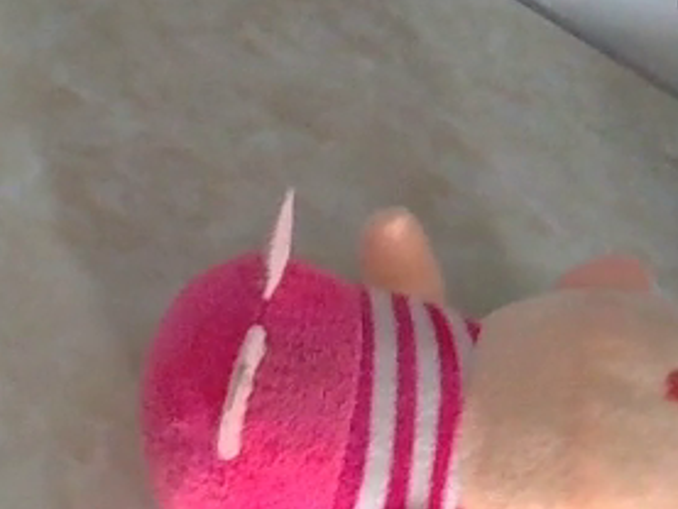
Q1. Depth-wise, which is further back, the plush doll at x=498, y=475 or the point at x=302, y=172?
A1. point at x=302, y=172

Q2. distance from camera to the point at x=495, y=375 in m? No need to be exact. Leave out the unit.
A2. 0.25

Q3. Find the distance between the point at x=561, y=363 and the camera. Give it in m. No need to be exact. Leave out the unit.
A3. 0.25

Q4. Can you tell me which is farther away, the point at x=160, y=118 or the point at x=138, y=461?
A4. point at x=160, y=118

Q5. Could you estimate how far the point at x=664, y=436 is from the camera in m? No need to be exact. Leave out the unit.
A5. 0.24

